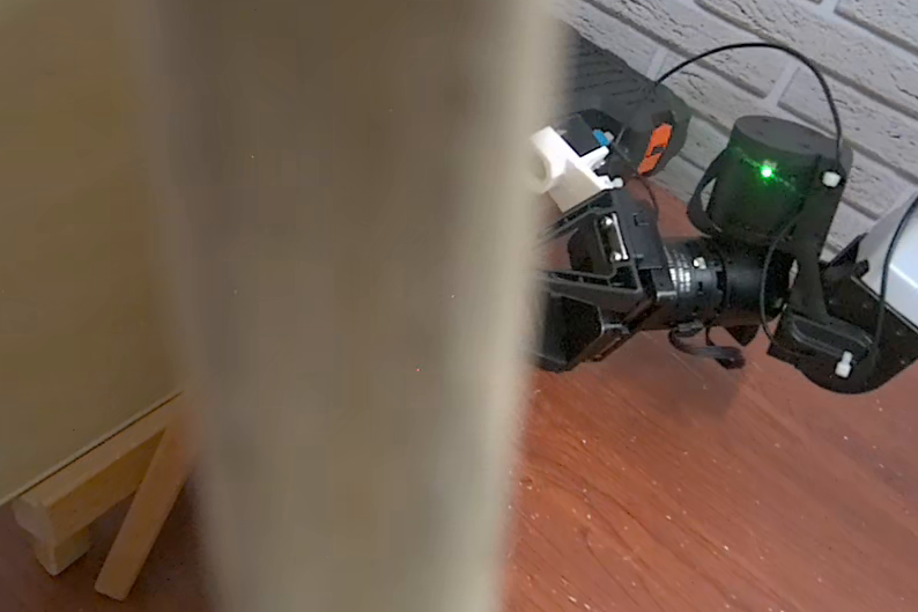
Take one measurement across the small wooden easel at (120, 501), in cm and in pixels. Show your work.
Actual size ≈ 4.8 cm
Edge pixels: (87, 449), (152, 550)
Size in pixels = √((152 - 87)² + (550 - 449)²) = 120 px
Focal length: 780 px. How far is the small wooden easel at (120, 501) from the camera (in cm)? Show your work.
Depth = focal length · actual size / size in pixels = 780 · 4.8 / 120 = 31.2 cm
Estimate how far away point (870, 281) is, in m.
0.459
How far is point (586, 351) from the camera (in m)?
0.491
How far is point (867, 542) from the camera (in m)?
0.479
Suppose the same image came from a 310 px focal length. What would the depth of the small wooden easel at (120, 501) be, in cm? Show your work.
Depth = focal length · actual size / size in pixels = 310 · 4.8 / 120 = 12.4 cm
